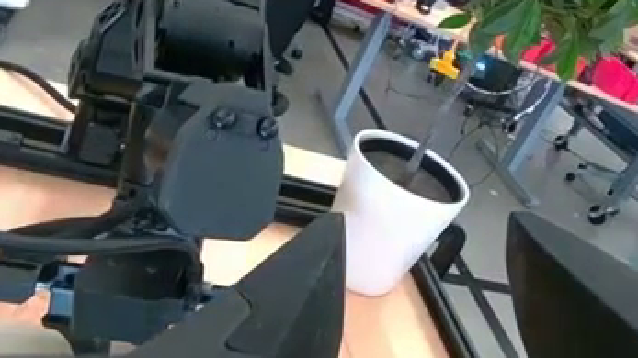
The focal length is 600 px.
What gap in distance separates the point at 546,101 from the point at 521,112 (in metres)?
0.344

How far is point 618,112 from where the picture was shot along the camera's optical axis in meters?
3.333

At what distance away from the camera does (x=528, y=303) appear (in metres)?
0.092

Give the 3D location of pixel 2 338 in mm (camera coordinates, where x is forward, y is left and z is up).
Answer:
(411, 206, -104)

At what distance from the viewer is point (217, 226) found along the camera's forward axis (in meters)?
0.292

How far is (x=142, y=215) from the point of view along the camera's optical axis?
0.328m

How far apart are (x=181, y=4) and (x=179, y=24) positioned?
0.012 metres

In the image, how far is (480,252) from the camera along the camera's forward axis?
2663 mm

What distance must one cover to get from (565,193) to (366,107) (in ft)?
4.609

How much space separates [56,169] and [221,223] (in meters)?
0.350

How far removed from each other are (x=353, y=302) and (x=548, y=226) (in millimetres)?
520

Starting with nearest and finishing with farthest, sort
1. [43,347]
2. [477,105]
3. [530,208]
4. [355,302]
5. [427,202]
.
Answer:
[43,347] < [427,202] < [355,302] < [530,208] < [477,105]

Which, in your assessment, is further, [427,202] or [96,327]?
[427,202]

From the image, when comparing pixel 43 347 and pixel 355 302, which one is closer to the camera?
pixel 43 347

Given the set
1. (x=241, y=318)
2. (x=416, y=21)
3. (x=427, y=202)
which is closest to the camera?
(x=241, y=318)

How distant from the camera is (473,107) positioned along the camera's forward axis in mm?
3839

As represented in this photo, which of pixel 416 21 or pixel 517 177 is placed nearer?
pixel 416 21

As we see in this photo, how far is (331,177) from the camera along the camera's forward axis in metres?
0.786

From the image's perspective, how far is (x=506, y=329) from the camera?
7.447ft

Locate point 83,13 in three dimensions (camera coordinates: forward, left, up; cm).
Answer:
(300.6, 117.7, 83.5)

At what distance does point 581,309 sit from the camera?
0.242 ft

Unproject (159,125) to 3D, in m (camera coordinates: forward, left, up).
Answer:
(0.305, 0.080, 0.028)

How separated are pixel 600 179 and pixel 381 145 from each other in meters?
3.868
